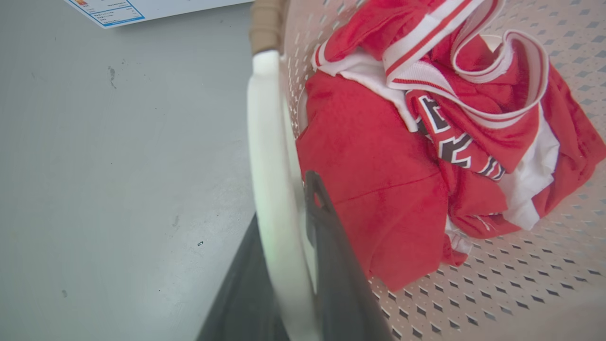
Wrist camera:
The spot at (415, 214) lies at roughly twenty centimetres from the camera.
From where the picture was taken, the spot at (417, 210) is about twenty centimetres away.
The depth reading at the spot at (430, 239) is twenty centimetres.
